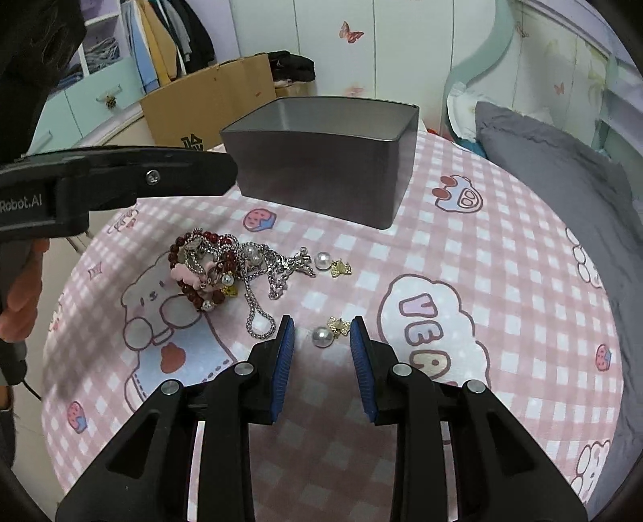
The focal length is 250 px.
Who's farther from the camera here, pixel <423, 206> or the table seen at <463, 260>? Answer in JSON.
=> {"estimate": "pixel <423, 206>"}
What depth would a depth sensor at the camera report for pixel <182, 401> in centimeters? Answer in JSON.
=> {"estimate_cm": 6.0}
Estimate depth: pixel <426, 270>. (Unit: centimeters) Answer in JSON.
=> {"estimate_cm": 14.6}
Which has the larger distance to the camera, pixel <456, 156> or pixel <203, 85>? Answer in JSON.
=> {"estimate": "pixel <203, 85>"}
